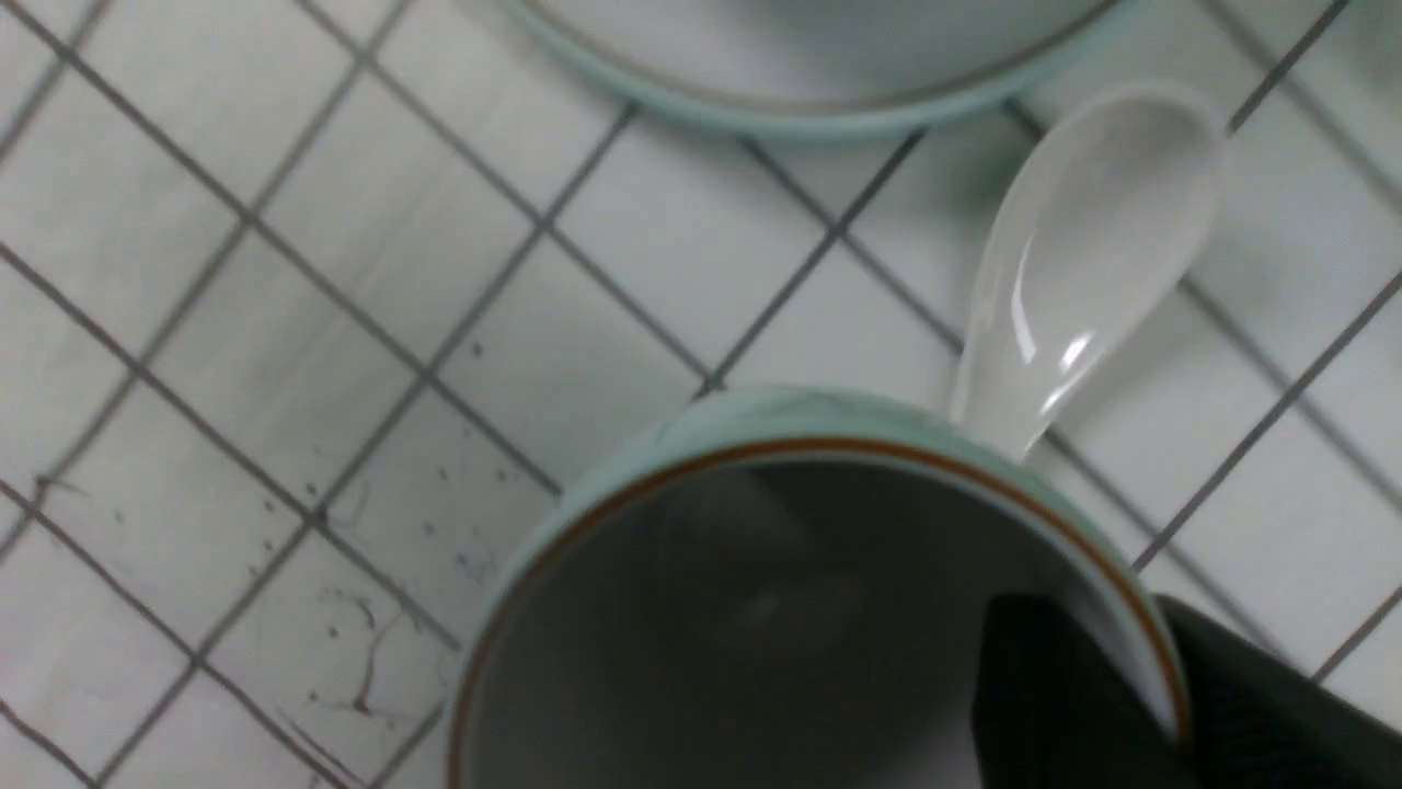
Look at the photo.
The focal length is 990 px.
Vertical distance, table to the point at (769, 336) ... 0.0cm
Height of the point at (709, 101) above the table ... 2.1cm
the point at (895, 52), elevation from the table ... 1.8cm
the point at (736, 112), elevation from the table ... 2.2cm
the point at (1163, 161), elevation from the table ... 2.0cm
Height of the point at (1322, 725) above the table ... 14.0cm
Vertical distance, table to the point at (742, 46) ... 1.6cm
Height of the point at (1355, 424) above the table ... 0.0cm
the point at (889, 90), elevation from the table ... 1.9cm
